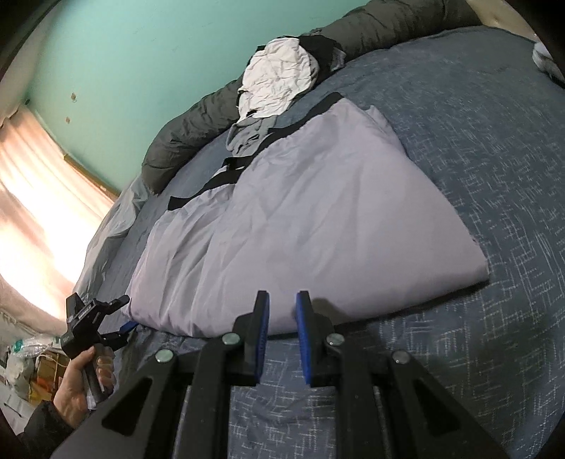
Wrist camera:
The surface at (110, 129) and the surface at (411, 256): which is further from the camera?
Farther: the surface at (110, 129)
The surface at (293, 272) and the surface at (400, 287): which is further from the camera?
Farther: the surface at (293, 272)
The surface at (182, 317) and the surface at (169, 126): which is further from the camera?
Farther: the surface at (169, 126)
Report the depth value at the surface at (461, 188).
0.123 m.
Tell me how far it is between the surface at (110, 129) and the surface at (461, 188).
~1.788 m
